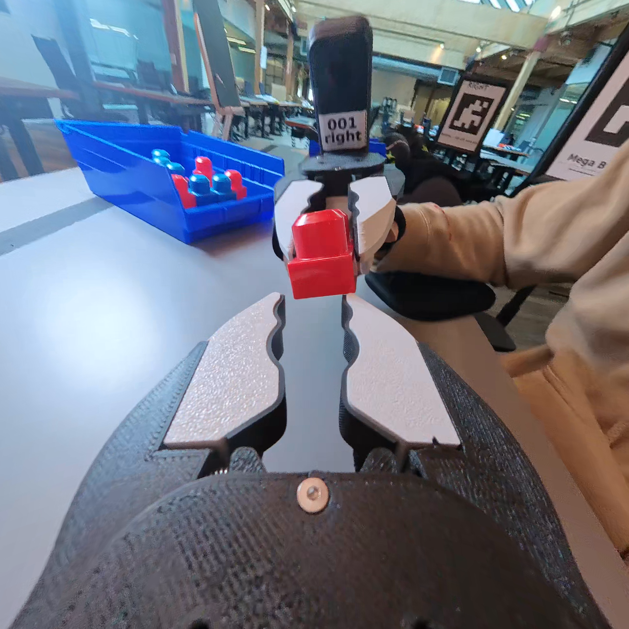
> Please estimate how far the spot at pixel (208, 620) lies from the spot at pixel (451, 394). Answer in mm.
69 millimeters
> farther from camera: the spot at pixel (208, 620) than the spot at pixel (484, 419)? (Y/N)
N
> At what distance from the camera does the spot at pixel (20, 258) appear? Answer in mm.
294 millimeters
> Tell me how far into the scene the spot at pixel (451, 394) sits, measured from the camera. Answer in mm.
75 millimeters
